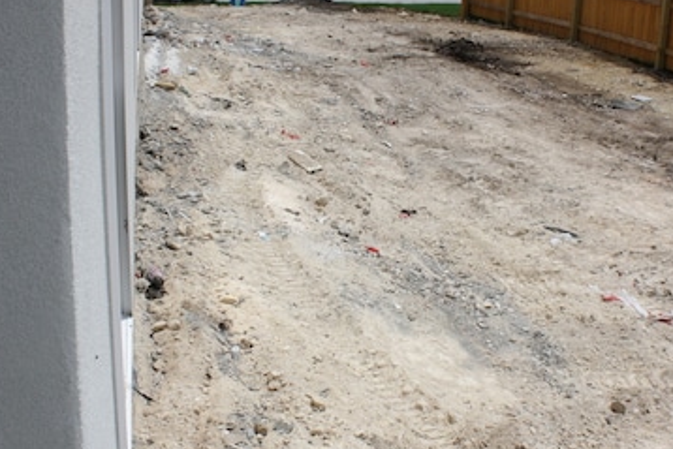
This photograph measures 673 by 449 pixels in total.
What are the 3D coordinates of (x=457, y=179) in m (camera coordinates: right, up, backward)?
(1.15, 0.43, -9.72)

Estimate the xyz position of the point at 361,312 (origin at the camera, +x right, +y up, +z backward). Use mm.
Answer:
(164, -563, -6573)

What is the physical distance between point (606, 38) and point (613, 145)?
263 inches

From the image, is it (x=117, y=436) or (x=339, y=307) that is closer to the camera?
(x=117, y=436)

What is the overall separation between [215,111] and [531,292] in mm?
4276

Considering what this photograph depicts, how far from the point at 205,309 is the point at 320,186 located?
9.73ft

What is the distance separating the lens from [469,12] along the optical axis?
2166 cm

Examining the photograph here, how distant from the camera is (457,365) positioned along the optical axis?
624 centimetres

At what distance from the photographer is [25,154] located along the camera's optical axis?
2255mm

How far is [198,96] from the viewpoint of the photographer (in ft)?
35.6

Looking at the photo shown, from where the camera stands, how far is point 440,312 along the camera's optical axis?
6.93 meters

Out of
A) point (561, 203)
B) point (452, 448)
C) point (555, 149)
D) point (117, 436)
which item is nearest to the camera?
point (117, 436)

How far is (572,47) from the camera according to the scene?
17.8m

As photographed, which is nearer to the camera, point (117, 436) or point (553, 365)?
point (117, 436)

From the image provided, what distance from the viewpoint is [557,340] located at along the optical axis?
6727 millimetres

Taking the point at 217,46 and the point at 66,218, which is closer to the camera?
the point at 66,218

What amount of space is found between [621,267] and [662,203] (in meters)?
1.72

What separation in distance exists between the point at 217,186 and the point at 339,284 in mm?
1704

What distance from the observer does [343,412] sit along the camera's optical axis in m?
5.45

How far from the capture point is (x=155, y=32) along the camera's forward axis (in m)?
14.4

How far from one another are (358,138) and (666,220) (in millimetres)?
3294

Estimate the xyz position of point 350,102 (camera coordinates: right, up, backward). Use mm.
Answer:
(169, 1440, -12071)

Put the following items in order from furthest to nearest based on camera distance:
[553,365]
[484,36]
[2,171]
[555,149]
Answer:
[484,36] > [555,149] > [553,365] > [2,171]
